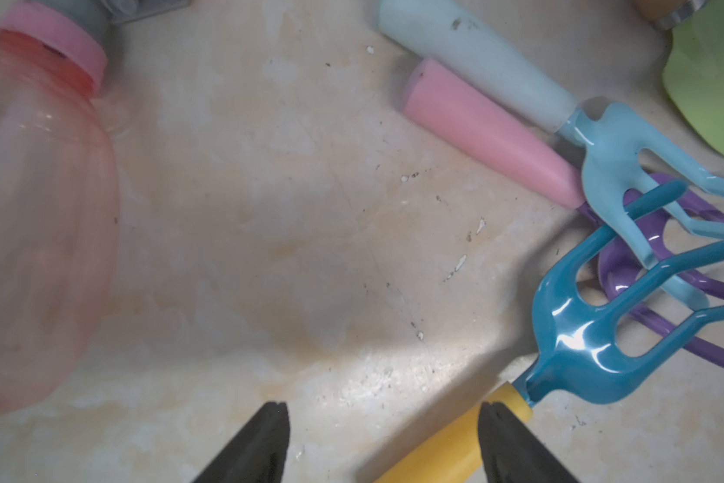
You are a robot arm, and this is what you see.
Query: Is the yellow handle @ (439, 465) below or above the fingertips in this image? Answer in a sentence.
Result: The yellow handle @ (439, 465) appears below the fingertips in the image.
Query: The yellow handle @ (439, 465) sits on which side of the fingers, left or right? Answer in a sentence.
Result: Relative to the end effector, the yellow handle @ (439, 465) falls on the right.
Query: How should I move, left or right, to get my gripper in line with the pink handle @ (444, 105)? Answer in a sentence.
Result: Compared with the jaws, the pink handle @ (444, 105) is off to the right.
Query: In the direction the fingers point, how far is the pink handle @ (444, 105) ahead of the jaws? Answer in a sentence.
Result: Looking down the gripper's axis, the fingertips are behind the pink handle @ (444, 105) by 81 mm.
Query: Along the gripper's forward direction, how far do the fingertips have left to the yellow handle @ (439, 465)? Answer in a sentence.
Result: The gripper's remaining advance to be level with the yellow handle @ (439, 465) is 21 mm.
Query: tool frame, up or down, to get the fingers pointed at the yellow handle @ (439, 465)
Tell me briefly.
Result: You'd move down.
